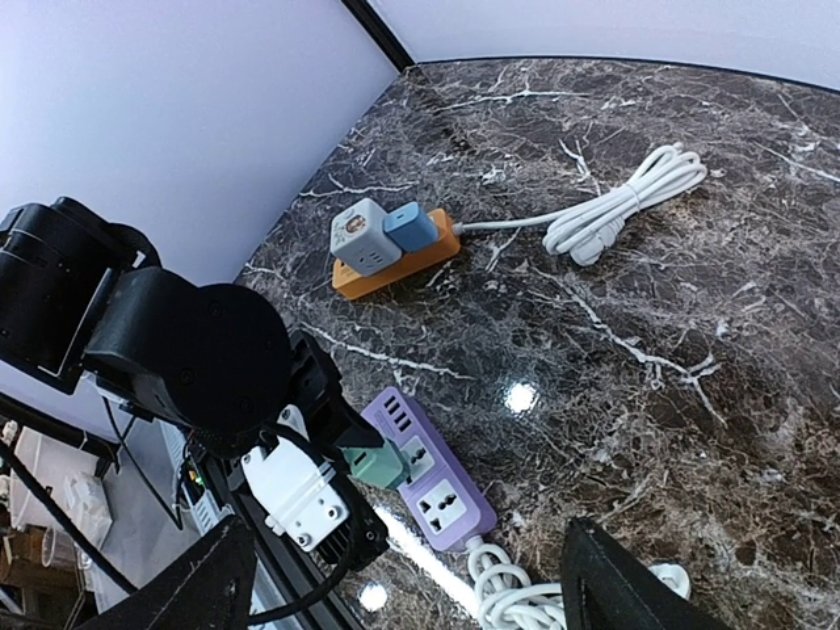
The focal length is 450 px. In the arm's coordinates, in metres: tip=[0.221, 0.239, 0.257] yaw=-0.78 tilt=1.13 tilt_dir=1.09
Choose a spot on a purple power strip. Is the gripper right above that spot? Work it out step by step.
Purple power strip: pixel (448, 504)
Spot straight below the gripper: (598, 556)
Gap right in the image ≈ -0.105 m
Gap up in the image ≈ 0.054 m
Image right, in the arm's axes = (cos(yaw), sin(yaw)) = (cos(-0.78), sin(-0.78)) = (0.711, -0.703)
Image up, in the arm's axes = (-sin(yaw), cos(yaw)) = (0.703, 0.711)
Move = gap right × image right + gap up × image up = -0.105 × (0.711, -0.703) + 0.054 × (0.703, 0.711) = (-0.037, 0.112) m
New position = tip + move = (0.221, 0.239) + (-0.037, 0.112) = (0.184, 0.351) m
Length of the move = √((-0.037)² + 0.112²) = 0.118 m
Lined up (within 0.02 m)? 0.118 ≥ 0.02, so no
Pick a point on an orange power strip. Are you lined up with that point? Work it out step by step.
Orange power strip: pixel (348, 282)
Spot straight below the gripper: (598, 556)
Gap right in the image ≈ -0.222 m
Gap up in the image ≈ 0.317 m
Image right, in the arm's axes = (cos(yaw), sin(yaw)) = (cos(-0.78), sin(-0.78)) = (0.711, -0.703)
Image up, in the arm's axes = (-sin(yaw), cos(yaw)) = (0.703, 0.711)
Move = gap right × image right + gap up × image up = -0.222 × (0.711, -0.703) + 0.317 × (0.703, 0.711) = (0.065, 0.381) m
New position = tip + move = (0.221, 0.239) + (0.065, 0.381) = (0.286, 0.620) m
Length of the move = √(0.065² + 0.381²) = 0.387 m
Lined up (within 0.02 m)? 0.387 ≥ 0.02, so no
